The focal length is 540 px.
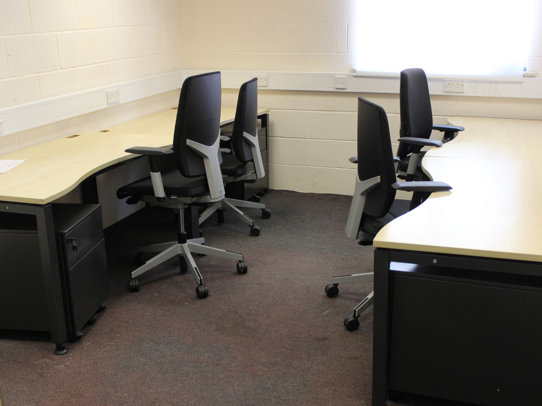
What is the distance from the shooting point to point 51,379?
225 centimetres

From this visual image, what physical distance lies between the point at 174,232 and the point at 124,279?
0.77m

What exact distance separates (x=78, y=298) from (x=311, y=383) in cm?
112

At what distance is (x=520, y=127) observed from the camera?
372 cm

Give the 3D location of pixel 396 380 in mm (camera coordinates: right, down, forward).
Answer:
(461, 651, 1986)

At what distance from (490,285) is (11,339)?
2.11m

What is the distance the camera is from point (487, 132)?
11.8 feet

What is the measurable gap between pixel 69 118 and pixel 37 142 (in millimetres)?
331

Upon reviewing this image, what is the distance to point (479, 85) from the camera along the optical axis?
4.03 m

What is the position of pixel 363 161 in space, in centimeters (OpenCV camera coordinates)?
(42, -19, 247)

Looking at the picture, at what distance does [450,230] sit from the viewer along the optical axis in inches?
74.6

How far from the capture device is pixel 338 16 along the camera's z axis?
4.32 meters

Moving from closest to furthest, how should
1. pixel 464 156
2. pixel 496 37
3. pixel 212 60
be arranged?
pixel 464 156 → pixel 496 37 → pixel 212 60

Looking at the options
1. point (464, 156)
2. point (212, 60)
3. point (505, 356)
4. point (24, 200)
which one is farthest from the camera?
point (212, 60)

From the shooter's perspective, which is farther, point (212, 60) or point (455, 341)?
point (212, 60)

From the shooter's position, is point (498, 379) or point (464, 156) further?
point (464, 156)

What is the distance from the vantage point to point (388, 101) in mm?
4340

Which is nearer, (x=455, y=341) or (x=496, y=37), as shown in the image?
(x=455, y=341)

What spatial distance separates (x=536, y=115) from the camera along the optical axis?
3.99 m

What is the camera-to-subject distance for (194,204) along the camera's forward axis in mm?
3129

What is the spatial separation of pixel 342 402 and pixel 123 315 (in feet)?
4.09

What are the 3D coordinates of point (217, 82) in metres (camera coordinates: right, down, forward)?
(-0.30, -0.68, 3.04)

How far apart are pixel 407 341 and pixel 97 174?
6.52 ft
